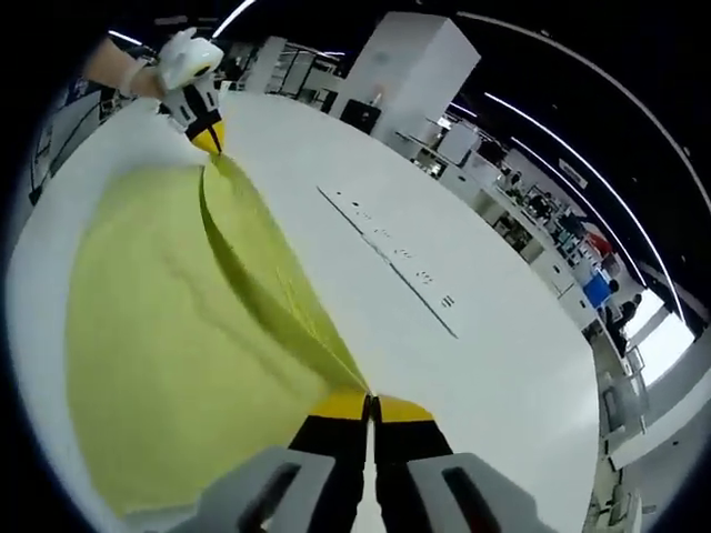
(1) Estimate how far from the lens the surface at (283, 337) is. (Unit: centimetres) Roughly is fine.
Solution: 15 centimetres
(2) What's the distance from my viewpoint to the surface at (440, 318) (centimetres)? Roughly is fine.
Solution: 25 centimetres
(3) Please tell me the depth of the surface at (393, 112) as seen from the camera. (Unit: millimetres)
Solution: 2083 millimetres
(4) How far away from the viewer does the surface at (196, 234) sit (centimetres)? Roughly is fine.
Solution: 17 centimetres
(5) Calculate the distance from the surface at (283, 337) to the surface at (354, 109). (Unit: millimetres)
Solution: 2746 millimetres
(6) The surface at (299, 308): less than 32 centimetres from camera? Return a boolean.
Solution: True
